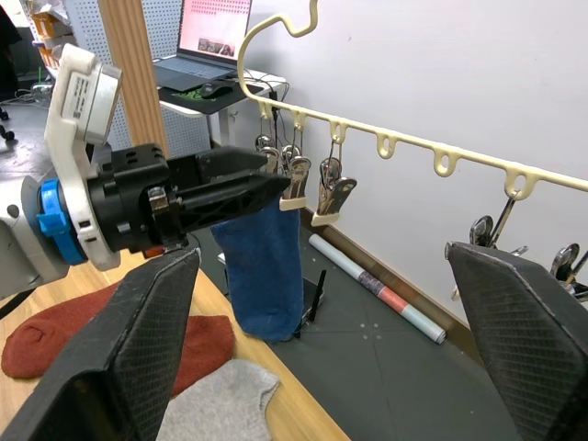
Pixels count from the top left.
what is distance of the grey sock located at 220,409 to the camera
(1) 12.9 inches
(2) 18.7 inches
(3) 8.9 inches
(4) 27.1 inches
1
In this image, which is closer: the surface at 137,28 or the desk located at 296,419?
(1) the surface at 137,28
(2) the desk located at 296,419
2
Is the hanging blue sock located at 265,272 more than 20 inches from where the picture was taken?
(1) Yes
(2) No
2
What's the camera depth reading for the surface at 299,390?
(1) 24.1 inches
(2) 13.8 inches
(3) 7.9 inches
2
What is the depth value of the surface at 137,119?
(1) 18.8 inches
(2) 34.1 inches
1
